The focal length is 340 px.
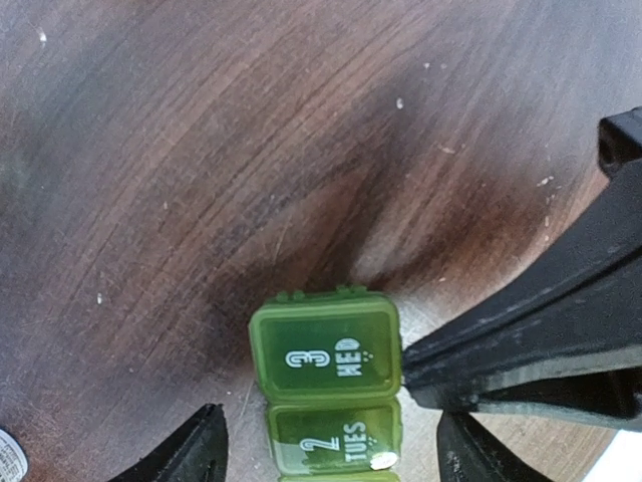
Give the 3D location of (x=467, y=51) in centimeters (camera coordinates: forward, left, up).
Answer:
(11.7, -5.8, 8.4)

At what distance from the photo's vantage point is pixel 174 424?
110 mm

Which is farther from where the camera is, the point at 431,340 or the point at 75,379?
the point at 75,379

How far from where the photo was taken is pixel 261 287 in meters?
0.112

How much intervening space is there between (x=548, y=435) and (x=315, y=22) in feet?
0.765

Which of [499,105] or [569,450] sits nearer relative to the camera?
[499,105]

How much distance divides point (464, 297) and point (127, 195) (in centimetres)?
13.1

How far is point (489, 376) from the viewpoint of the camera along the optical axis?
0.062 metres

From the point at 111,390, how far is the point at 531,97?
216 mm

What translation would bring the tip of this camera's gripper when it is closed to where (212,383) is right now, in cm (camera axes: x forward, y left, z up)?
(1.9, 4.4, 0.5)

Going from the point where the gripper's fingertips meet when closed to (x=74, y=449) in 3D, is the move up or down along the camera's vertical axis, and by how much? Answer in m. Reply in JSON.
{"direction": "down", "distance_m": 0.035}

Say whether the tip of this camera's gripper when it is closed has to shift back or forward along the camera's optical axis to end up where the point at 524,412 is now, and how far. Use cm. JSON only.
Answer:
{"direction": "back", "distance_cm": 2.0}

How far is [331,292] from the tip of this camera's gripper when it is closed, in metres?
0.043

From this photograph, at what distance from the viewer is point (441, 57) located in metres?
0.115

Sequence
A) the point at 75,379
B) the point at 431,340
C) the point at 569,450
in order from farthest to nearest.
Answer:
the point at 569,450, the point at 75,379, the point at 431,340

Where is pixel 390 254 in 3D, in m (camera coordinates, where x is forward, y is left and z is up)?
(0.118, -0.022, -0.001)

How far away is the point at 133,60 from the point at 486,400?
0.510ft

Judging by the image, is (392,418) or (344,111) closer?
(392,418)

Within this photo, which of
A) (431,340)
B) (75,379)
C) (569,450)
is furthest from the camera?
(569,450)

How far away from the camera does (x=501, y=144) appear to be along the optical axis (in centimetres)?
12.3

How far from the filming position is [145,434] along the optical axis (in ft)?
0.356

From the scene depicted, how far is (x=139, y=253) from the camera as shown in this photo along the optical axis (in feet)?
0.339

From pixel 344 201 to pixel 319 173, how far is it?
0.042ft

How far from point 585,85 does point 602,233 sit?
0.138 metres

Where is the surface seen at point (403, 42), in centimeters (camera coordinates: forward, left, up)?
(11.2, -2.9, 8.1)

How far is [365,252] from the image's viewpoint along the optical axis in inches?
4.60

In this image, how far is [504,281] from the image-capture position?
5.06 inches
